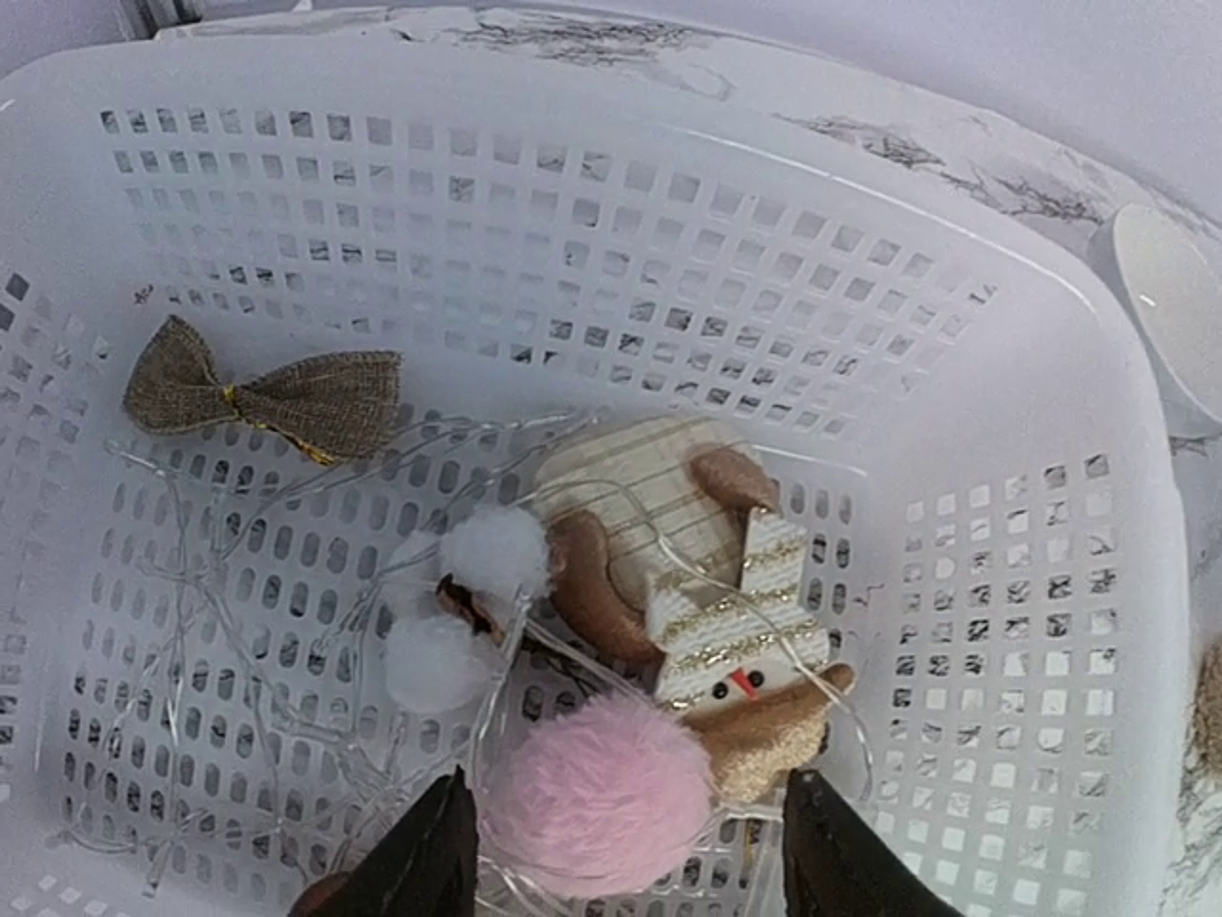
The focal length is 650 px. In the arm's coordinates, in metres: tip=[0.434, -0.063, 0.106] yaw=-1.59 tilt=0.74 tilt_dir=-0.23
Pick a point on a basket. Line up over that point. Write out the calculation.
Basket: at (562, 237)
Spot straight below the gripper: (589, 760)
Error right in the picture ≈ -0.010 m
Error up in the picture ≈ 0.125 m
Picture right, in the arm's axes = (cos(yaw), sin(yaw)) = (cos(-1.59), sin(-1.59)) = (-0.019, -1.000)
Picture up, in the arm's axes = (-sin(yaw), cos(yaw)) = (1.000, -0.019)
Move = error right · picture right + error up · picture up = -0.010 · (-0.019, -1.000) + 0.125 · (1.000, -0.019) = (0.125, 0.008) m
Goal = tip + move = (0.434, -0.063) + (0.125, 0.008) = (0.559, -0.055) m
Distance to move = √(0.125² + 0.008²) = 0.125 m
Lined up before moving (within 0.02 m)? 0.125 ≥ 0.02, so no
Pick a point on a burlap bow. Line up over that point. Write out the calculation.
Burlap bow: at (333, 402)
Spot straight below the gripper: (589, 760)
Error right in the picture ≈ -0.076 m
Error up in the picture ≈ 0.097 m
Picture right, in the arm's axes = (cos(yaw), sin(yaw)) = (cos(-1.59), sin(-1.59)) = (-0.019, -1.000)
Picture up, in the arm's axes = (-sin(yaw), cos(yaw)) = (1.000, -0.019)
Move = error right · picture right + error up · picture up = -0.076 · (-0.019, -1.000) + 0.097 · (1.000, -0.019) = (0.098, 0.074) m
Goal = tip + move = (0.434, -0.063) + (0.098, 0.074) = (0.532, 0.011) m
Distance to move = √(0.098² + 0.074²) = 0.123 m
Lined up before moving (within 0.02 m)? 0.123 ≥ 0.02, so no
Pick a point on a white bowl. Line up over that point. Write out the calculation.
White bowl: at (1142, 256)
Spot straight below the gripper: (589, 760)
Error right in the picture ≈ 0.279 m
Error up in the picture ≈ 0.195 m
Picture right, in the arm's axes = (cos(yaw), sin(yaw)) = (cos(-1.59), sin(-1.59)) = (-0.019, -1.000)
Picture up, in the arm's axes = (-sin(yaw), cos(yaw)) = (1.000, -0.019)
Move = error right · picture right + error up · picture up = 0.279 · (-0.019, -1.000) + 0.195 · (1.000, -0.019) = (0.190, -0.283) m
Goal = tip + move = (0.434, -0.063) + (0.190, -0.283) = (0.624, -0.346) m
Distance to move = √(0.190² + (-0.283)²) = 0.341 m
Lined up before moving (within 0.02 m)? 0.341 ≥ 0.02, so no
